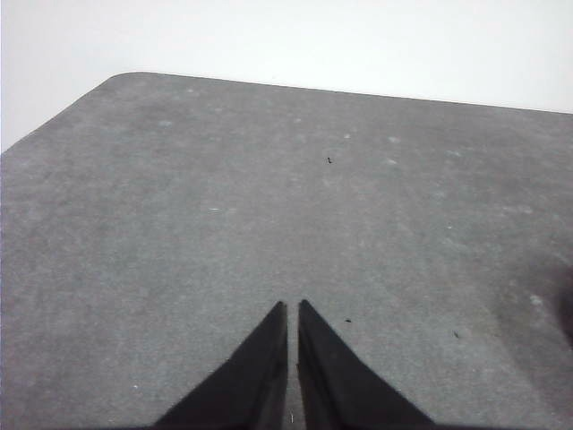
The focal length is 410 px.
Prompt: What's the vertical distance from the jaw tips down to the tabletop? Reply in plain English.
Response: I'd estimate 114 mm.

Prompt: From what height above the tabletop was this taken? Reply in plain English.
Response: The camera is at 206 mm.

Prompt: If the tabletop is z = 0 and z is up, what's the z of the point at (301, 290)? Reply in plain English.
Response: It's 0 mm up.

